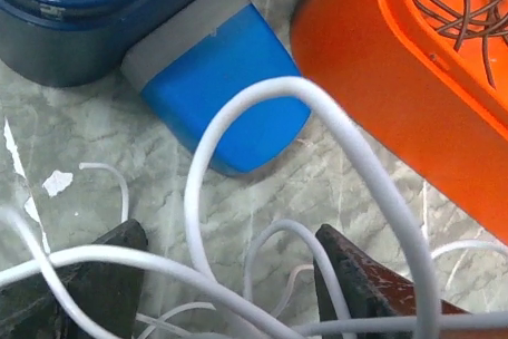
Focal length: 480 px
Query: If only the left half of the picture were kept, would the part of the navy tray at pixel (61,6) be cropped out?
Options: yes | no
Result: no
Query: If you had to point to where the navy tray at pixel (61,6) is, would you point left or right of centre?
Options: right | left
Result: left
